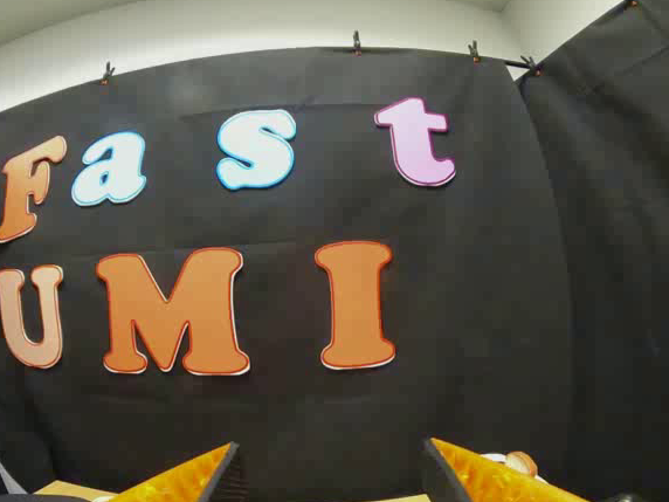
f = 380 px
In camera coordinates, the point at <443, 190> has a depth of 88.4 cm.
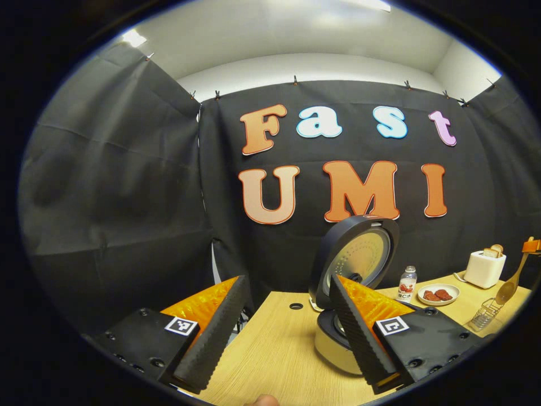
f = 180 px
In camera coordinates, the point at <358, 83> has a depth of 77.7 cm.
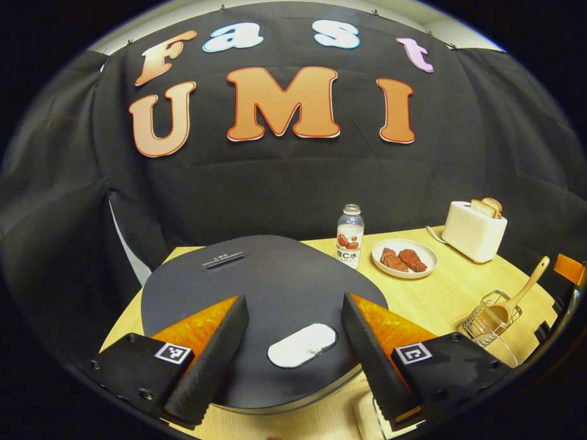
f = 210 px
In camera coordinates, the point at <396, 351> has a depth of 6.3 cm.
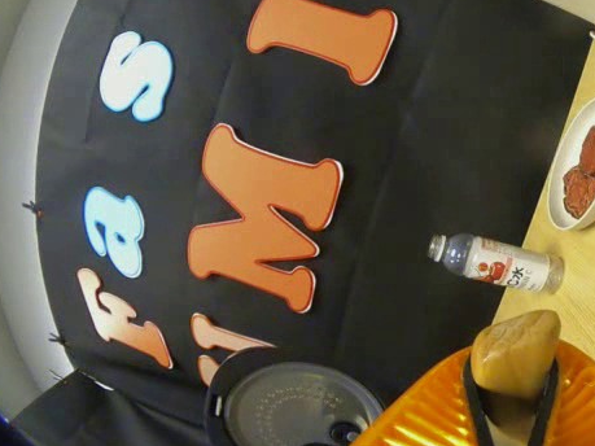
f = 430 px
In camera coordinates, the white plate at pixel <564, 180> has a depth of 54.1 cm.
